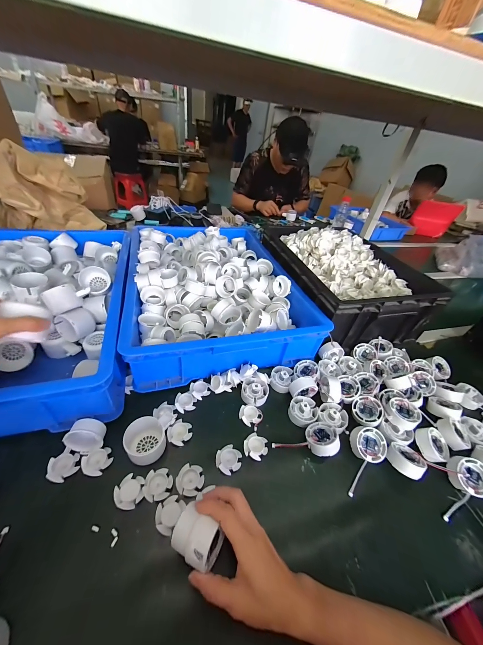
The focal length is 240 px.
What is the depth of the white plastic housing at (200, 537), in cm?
27.4
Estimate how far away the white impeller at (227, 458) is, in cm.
38.9
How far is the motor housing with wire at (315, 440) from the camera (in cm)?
40.7
